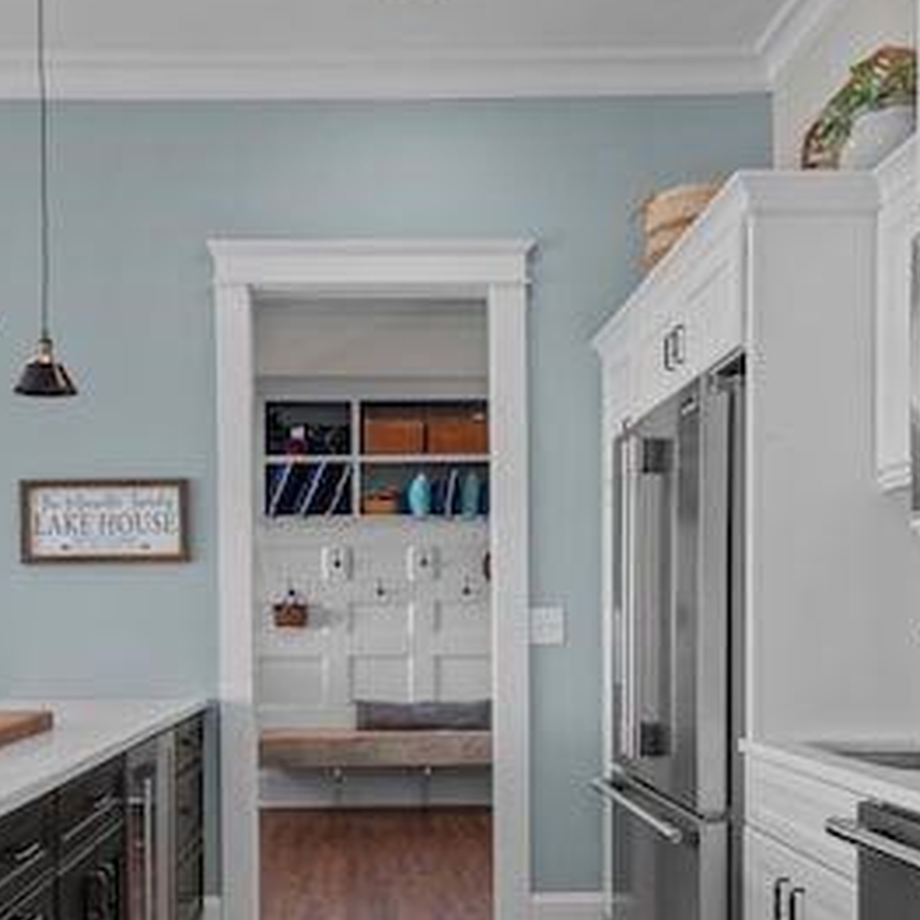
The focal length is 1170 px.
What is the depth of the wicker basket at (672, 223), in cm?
329.5
